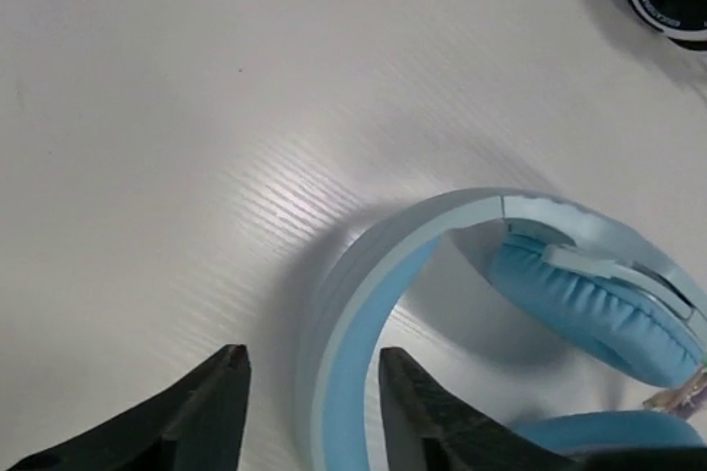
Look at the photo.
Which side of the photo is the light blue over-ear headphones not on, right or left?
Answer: left
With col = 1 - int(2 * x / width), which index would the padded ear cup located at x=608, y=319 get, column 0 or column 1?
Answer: column 0
